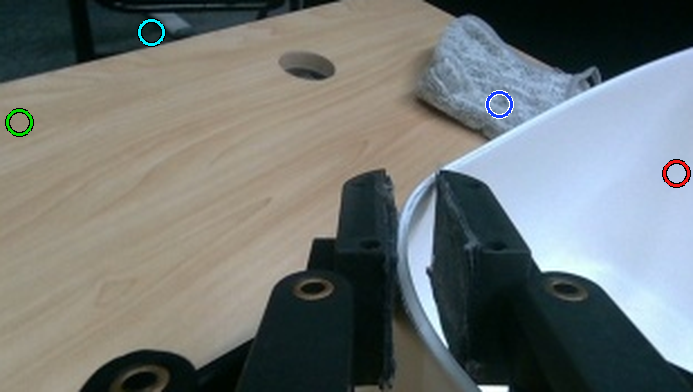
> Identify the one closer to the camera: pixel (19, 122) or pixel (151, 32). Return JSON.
{"answer": "pixel (19, 122)"}
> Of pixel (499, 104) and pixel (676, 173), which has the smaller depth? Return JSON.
{"answer": "pixel (676, 173)"}
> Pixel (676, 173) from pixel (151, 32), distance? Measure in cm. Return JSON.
{"answer_cm": 159.7}
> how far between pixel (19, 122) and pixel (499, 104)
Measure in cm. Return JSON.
{"answer_cm": 34.8}
